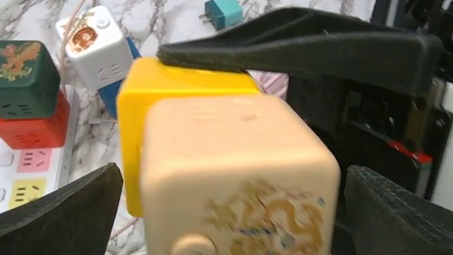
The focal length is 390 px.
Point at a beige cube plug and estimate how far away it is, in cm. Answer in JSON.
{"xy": [240, 181], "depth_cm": 10.2}
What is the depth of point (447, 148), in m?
0.16
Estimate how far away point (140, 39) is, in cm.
56.0
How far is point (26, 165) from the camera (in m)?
0.42
